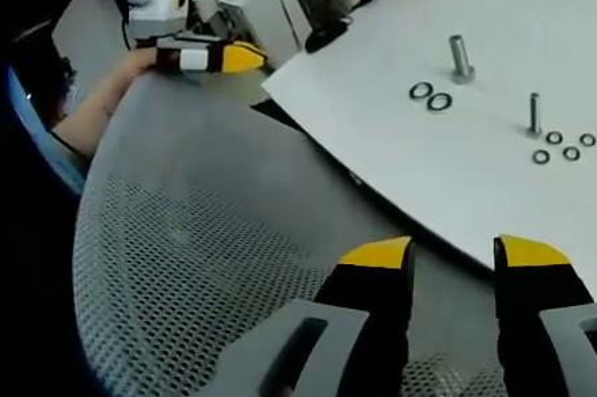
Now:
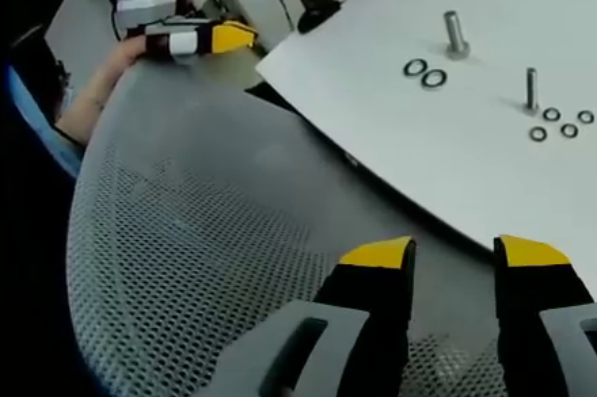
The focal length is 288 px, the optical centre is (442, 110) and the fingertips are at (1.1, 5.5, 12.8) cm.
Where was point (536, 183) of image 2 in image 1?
[538, 205]
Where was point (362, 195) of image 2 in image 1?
[365, 214]
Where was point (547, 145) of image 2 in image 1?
[549, 168]
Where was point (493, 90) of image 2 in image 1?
[497, 114]
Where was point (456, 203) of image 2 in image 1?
[459, 224]
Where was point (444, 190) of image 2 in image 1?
[447, 211]
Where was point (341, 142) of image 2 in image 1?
[345, 162]
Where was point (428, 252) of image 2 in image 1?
[430, 270]
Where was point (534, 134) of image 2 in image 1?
[537, 157]
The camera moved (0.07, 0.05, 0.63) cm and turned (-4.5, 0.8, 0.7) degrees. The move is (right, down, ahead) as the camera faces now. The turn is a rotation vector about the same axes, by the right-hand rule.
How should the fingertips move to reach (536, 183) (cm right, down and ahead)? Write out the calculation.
In image 1: (538, 205)
Lens distortion: small
Corrected for the turn = (538, 205) rotated by (4.5, -0.8, -0.7) degrees = (532, 179)
Disparity in x = 532 - 536 = -4 px, too small to triangulate
Depth by eye ≈ 25.5 cm
Right of the camera ≈ 8.9 cm
Down from the camera ≈ 6.9 cm
Offset = (right, down, depth) - fingertips = (8.9, 6.9, 25.5) - (1.1, 5.5, 12.8) = (7.8, 1.4, 12.7) cm
If I closed now, would that point be between the fingertips? no
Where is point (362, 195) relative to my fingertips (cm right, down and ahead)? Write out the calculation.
In image 1: (365, 214)
Lens distortion: small
Corrected for the turn = (365, 214) rotated by (4.5, -0.8, -0.7) degrees = (364, 190)
Disparity in y = 190 - 195 = -5 px, too small to triangulate
Depth by eye ≈ 30.1 cm
Right of the camera ≈ -8.8 cm
Down from the camera ≈ 9.5 cm
Offset = (right, down, depth) - fingertips = (-8.8, 9.5, 30.1) - (1.1, 5.5, 12.8) = (-9.9, 4.0, 17.3) cm
If I closed now, would that point be between the fingertips? no
